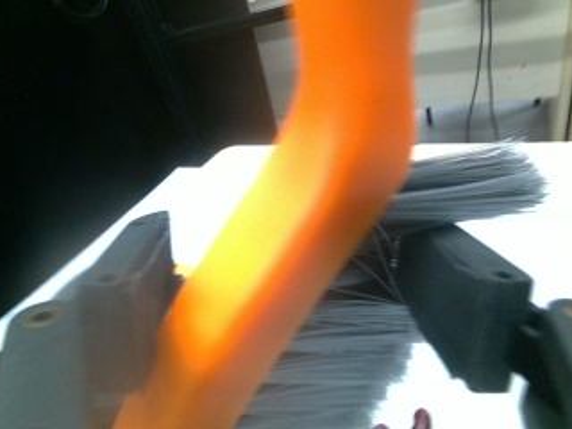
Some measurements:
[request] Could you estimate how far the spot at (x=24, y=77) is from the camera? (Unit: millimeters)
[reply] I'd estimate 1063 millimeters.
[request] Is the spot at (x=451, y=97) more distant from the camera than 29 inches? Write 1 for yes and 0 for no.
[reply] 1
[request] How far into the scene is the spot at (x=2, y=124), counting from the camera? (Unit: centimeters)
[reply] 103 centimeters.
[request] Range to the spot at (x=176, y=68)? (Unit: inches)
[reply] Estimated at 50 inches.
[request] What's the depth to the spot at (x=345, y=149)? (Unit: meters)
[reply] Depth: 0.08 meters.
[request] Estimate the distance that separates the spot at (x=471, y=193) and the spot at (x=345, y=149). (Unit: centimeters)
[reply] Roughly 4 centimeters in a straight line.
